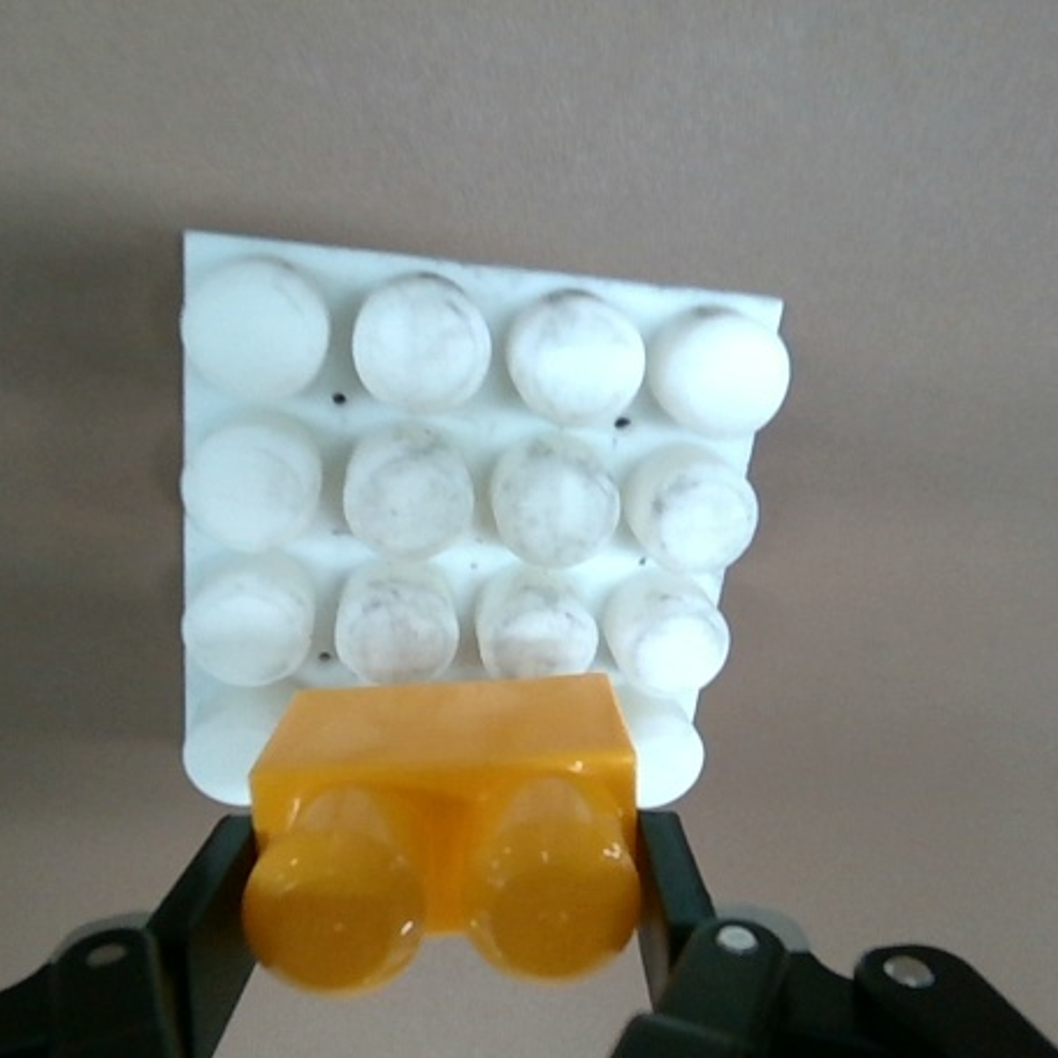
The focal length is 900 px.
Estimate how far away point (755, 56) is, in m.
0.18
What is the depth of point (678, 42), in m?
0.18
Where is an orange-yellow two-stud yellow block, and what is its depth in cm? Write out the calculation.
Position in the image: (432, 808)
Endpoints: (431, 686), (444, 931)
Span in pixels = √((444 − 431)² + (931 − 686)²) = 245 px
True span ≈ 4.2 cm
Depth = focal length × true span / span in pixels = 900 × 4.2 / 245 = 15.4 cm
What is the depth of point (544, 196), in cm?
18.9
